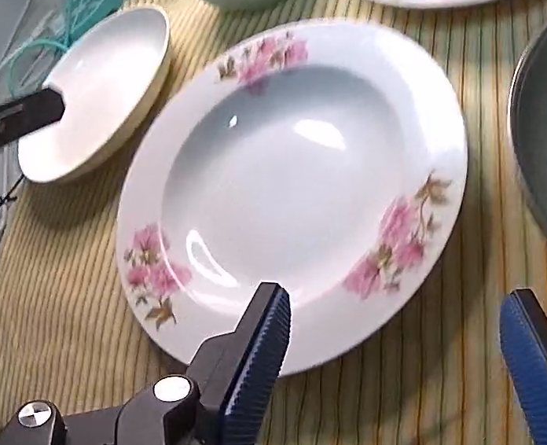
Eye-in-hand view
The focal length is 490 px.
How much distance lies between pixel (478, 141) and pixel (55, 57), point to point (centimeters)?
54.9 cm.
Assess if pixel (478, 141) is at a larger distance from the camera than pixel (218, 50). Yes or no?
No.
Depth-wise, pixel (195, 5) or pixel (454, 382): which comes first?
Pixel (454, 382).
